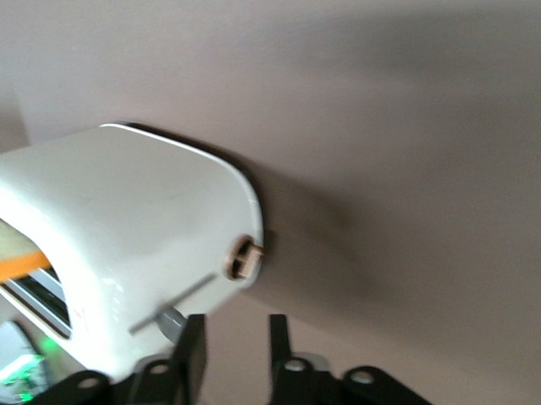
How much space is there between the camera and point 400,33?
23.4 centimetres

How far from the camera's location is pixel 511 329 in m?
0.26

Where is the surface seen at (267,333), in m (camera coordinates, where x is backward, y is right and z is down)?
(-0.407, -0.003, 0.136)

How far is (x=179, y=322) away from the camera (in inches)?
9.84

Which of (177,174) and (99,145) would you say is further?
(99,145)

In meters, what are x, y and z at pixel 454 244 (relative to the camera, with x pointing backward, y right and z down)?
(-0.262, 0.122, 0.028)

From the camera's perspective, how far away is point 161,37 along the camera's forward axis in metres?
0.35

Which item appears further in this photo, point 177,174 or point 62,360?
point 62,360

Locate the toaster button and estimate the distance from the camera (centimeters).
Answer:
(169, 320), 25.3 centimeters

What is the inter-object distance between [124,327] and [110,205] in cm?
7.9

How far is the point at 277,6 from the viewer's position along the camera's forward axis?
0.27m

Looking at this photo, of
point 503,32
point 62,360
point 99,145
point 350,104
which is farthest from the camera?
point 62,360

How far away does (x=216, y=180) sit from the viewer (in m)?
0.31

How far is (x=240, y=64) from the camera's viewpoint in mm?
307

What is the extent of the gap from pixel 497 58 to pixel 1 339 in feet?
3.69

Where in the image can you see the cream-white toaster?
(126,233)

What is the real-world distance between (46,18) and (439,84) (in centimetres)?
43.9

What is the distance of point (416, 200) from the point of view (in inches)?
10.46

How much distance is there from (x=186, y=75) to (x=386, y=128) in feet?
0.61
